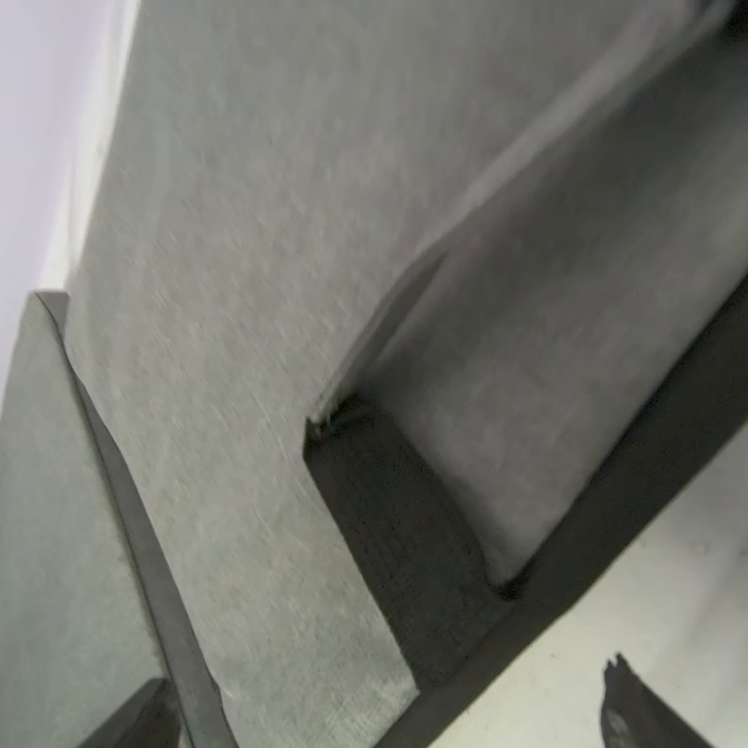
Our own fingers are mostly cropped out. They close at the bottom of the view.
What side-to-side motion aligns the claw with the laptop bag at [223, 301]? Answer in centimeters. 5.9cm to the left
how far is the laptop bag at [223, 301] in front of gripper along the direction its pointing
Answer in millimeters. 114mm
